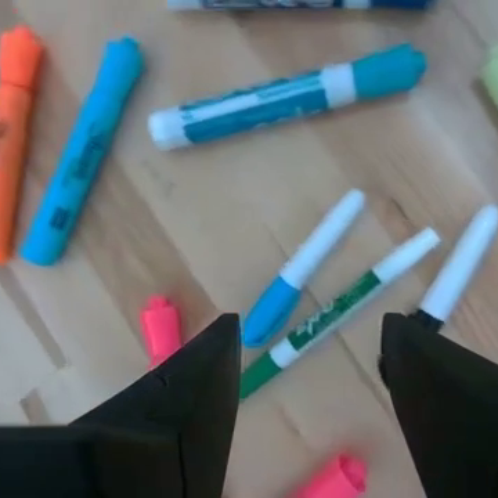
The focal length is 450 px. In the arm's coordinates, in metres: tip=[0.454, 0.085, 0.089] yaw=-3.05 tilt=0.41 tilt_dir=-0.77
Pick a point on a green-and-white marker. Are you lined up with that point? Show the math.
Green-and-white marker: at (343, 311)
Spot straight below the gripper: (349, 283)
Gap right in the image ≈ -0.003 m
Gap up in the image ≈ -0.013 m
Image right, in the arm's axes = (cos(yaw), sin(yaw)) = (cos(-3.05), sin(-3.05)) = (-0.996, -0.091)
Image up, in the arm's axes = (-sin(yaw), cos(yaw)) = (0.091, -0.996)
Move = gap right · image right + gap up · image up = -0.003 · (-0.996, -0.091) + (-0.013) · (0.091, -0.996) = (0.002, 0.013) m
Target = tip + move = (0.454, 0.085) + (0.002, 0.013) = (0.456, 0.098) m
Distance to move = √(0.002² + 0.013²) = 0.013 m
Lined up (within 0.02 m)? 0.013 < 0.02, so yes
